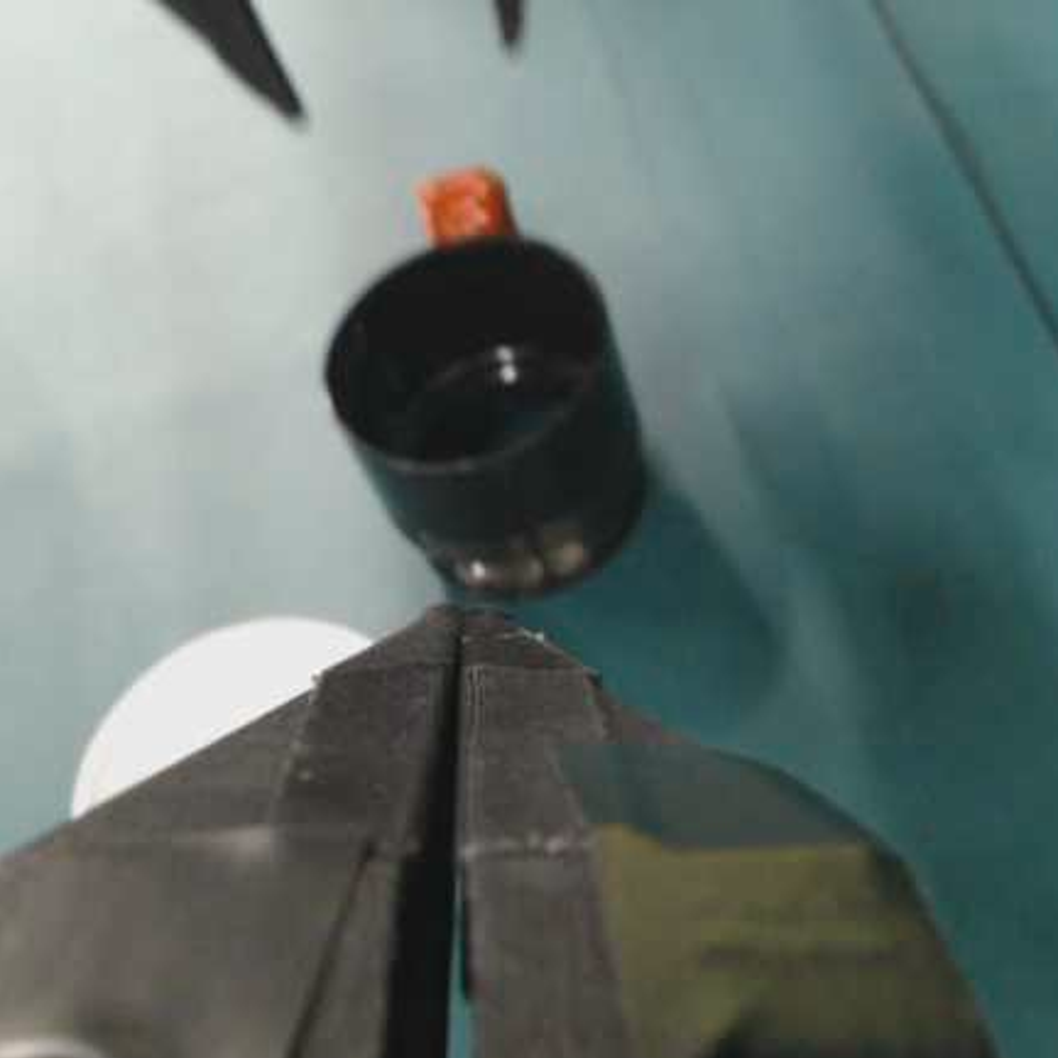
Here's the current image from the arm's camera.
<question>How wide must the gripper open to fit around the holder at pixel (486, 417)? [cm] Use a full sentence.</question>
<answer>The width across the holder at pixel (486, 417) works out to 6.6 cm.</answer>
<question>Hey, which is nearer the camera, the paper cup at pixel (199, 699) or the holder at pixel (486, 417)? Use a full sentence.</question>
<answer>Of the holder at pixel (486, 417) and the paper cup at pixel (199, 699), the one nearer the lens is the paper cup.</answer>
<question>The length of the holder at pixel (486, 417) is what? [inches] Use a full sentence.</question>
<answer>Judging from the image, the holder at pixel (486, 417) is about 3.7 in long.</answer>
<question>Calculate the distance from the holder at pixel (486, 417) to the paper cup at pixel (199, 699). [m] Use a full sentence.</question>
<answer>The estimated distance from the paper cup at pixel (199, 699) to the holder at pixel (486, 417) is 0.129 m.</answer>
